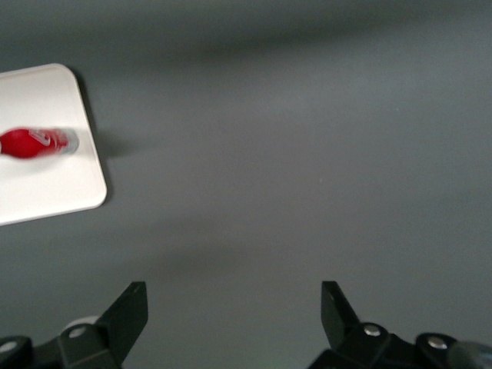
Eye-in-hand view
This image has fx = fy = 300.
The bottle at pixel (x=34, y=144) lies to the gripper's left.
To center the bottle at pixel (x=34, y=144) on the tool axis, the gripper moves 30 centimeters left and 8 centimeters up.
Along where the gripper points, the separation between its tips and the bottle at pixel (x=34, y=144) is 28 centimeters.
